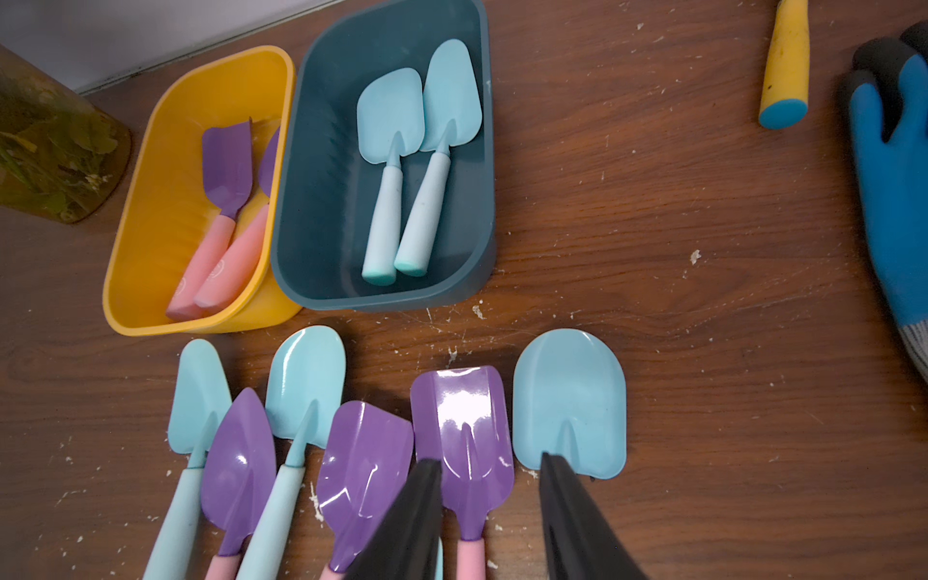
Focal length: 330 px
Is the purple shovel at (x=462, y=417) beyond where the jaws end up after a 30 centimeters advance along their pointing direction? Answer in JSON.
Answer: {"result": false}
